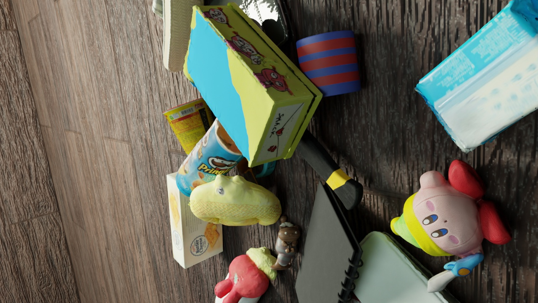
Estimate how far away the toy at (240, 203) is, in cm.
68.8
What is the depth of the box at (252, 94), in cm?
54.0
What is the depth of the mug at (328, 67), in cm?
52.4
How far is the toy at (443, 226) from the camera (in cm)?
44.7
